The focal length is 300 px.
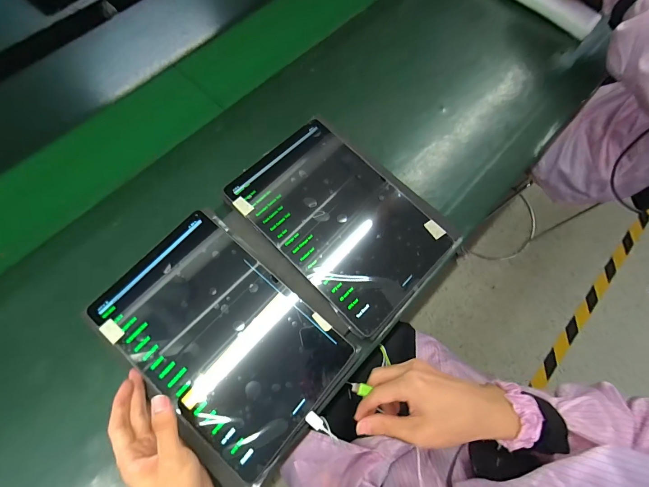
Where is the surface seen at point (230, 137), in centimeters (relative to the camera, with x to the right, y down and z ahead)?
(-14.0, -15.8, 45.4)

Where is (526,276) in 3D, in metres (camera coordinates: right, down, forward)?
(0.765, 0.125, 1.151)

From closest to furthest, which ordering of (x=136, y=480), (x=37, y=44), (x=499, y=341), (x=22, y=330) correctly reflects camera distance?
(x=136, y=480) → (x=22, y=330) → (x=37, y=44) → (x=499, y=341)

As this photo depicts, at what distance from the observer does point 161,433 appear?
0.888 feet

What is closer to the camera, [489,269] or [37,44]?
[37,44]

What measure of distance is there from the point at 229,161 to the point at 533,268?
47.51 inches

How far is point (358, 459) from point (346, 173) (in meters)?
0.394

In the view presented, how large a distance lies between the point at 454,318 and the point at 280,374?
92.3 cm

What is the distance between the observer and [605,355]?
3.573 ft

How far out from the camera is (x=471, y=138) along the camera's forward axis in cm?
45.9

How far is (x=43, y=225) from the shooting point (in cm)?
40.4

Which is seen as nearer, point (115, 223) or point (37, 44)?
point (115, 223)

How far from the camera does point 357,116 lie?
48.2cm

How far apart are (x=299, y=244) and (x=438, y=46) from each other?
443 millimetres

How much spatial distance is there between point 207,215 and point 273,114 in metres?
0.201

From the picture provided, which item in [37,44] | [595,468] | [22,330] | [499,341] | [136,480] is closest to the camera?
[595,468]

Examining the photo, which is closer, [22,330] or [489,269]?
[22,330]

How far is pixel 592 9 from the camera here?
20.30 inches

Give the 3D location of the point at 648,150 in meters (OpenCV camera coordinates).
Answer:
(0.614, -0.177, 0.577)

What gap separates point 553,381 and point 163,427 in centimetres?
125.0

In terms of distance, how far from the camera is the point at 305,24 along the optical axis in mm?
519

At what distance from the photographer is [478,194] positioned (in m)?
0.442

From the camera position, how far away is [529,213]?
1.210 m
